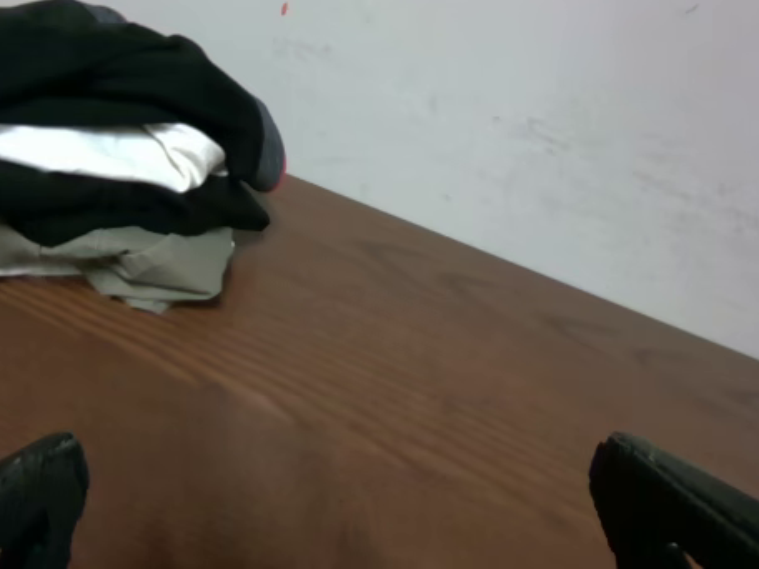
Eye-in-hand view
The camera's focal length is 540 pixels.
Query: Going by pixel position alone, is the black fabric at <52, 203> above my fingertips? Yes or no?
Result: yes
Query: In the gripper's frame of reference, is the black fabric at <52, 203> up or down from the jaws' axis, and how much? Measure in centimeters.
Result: down: 2.8
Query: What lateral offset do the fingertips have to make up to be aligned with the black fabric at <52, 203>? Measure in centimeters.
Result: left: 16.5
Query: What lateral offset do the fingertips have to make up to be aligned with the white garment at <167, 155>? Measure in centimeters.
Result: left: 11.1
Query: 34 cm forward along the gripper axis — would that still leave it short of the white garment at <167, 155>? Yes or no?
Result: no
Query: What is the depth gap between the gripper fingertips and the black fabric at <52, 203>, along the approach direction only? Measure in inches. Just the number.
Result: 8.7
